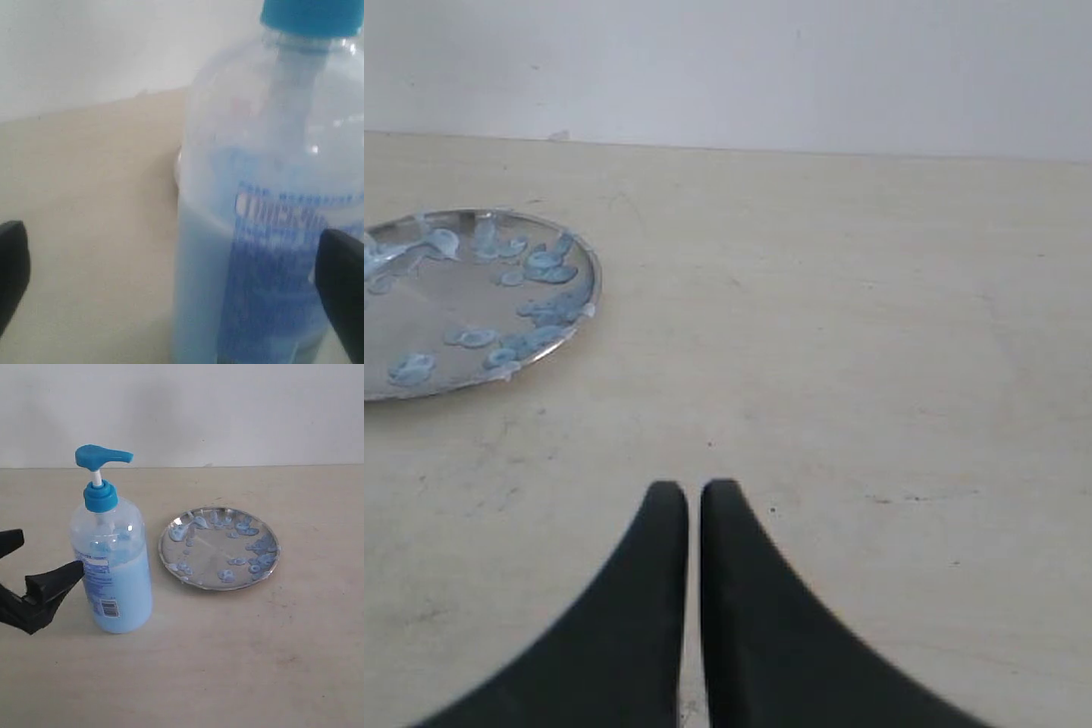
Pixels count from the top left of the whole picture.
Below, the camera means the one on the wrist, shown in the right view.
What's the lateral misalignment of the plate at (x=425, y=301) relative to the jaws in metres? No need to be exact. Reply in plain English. Approximately 0.17 m to the left.
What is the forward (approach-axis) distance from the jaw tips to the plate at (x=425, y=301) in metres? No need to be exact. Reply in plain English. It's 0.35 m.
